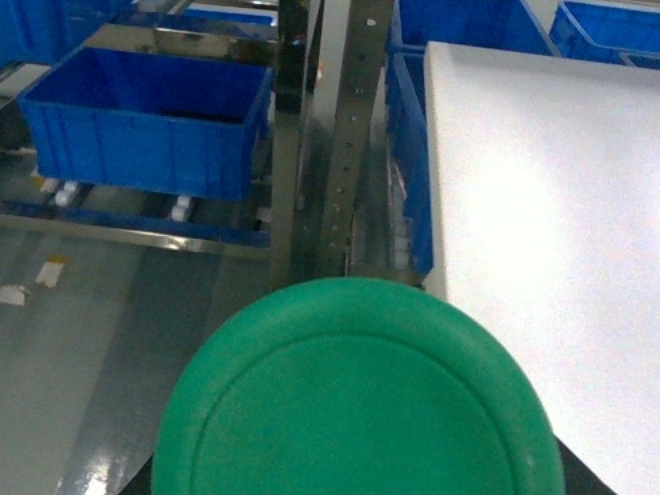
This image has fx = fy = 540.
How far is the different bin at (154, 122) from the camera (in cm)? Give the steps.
Real span: about 43.6 cm
Opposite edges: (21, 106), (256, 135)
Span in the image = sqrt((256 - 21)^2 + (135 - 106)^2) = 237 px
Distance from the camera = focal length * real span / span in the image = 540 * 43.6 / 237 = 99.3 cm
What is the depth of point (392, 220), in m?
0.95
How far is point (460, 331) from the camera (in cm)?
6.4
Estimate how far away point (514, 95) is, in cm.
51.1
